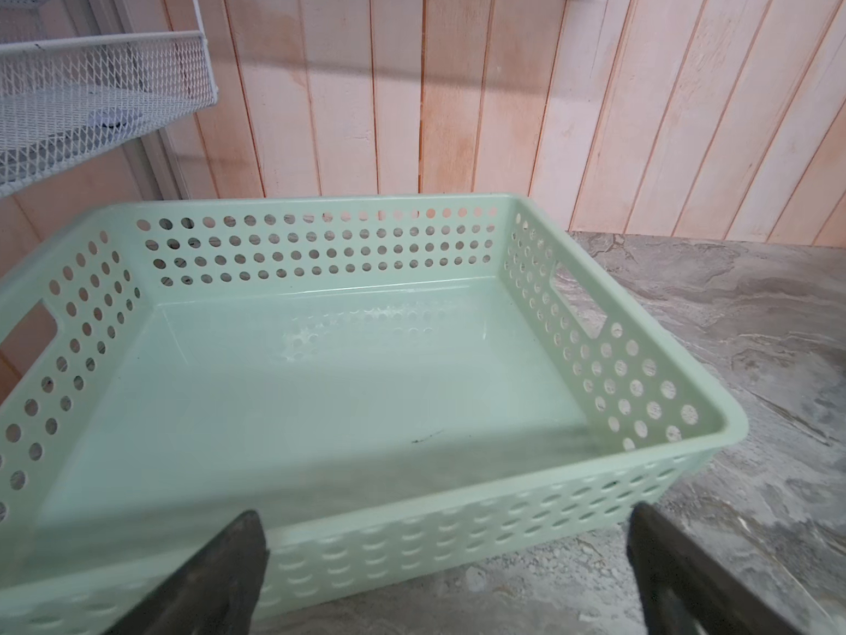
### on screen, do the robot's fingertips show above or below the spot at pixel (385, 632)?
Above

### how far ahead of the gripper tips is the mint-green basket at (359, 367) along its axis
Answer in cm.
Around 16.6 cm

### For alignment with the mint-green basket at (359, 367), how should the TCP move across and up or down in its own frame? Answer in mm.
Left: 60 mm, then down: 65 mm

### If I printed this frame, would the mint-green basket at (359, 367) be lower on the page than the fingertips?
No

